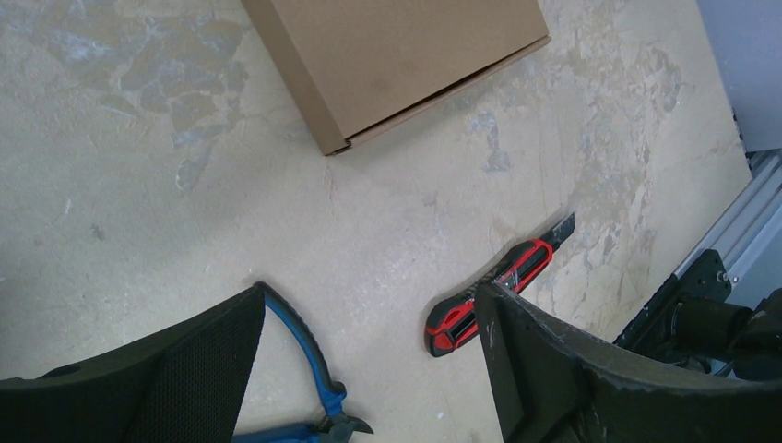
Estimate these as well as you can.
does the box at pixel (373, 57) fall within 100mm of gripper tips
No
does the red-and-black tool handle fall within 320mm of gripper tips
Yes
